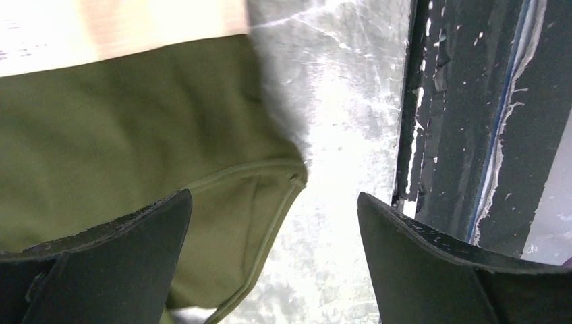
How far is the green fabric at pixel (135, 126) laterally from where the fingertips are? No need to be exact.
left: 8 cm
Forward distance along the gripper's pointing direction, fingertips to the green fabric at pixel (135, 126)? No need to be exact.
about 4 cm
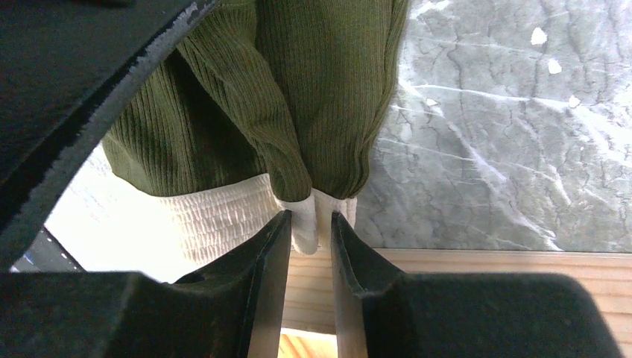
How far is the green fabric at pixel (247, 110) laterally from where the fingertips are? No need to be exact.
left: 2 cm
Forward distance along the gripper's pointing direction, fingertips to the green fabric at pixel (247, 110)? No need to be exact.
about 1 cm
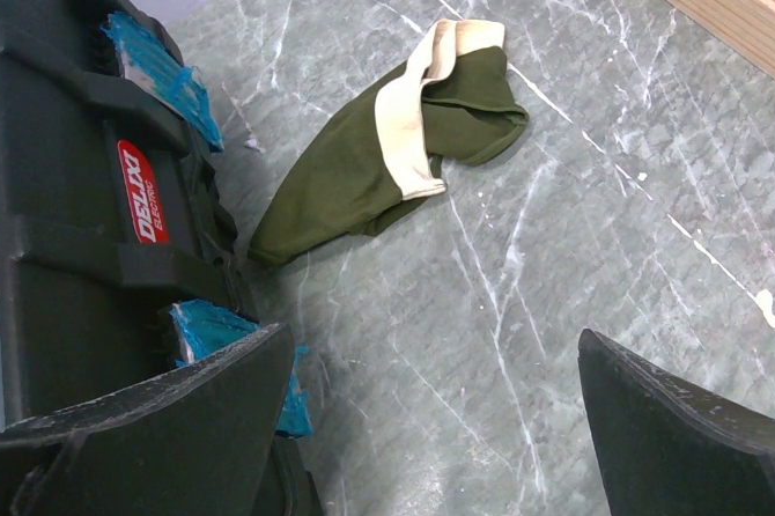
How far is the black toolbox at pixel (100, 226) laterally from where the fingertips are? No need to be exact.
left: 16 cm
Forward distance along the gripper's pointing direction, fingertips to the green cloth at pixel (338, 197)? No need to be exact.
about 21 cm
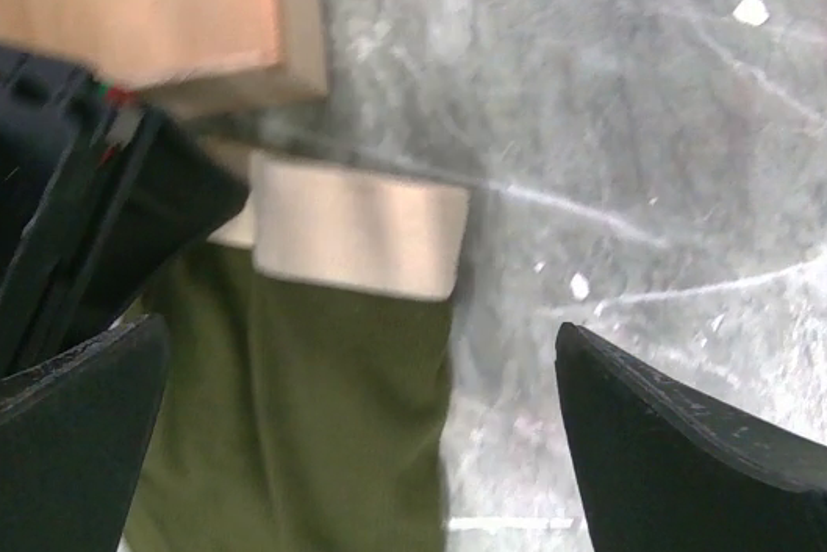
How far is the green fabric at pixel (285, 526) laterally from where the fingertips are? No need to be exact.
left: 3 cm
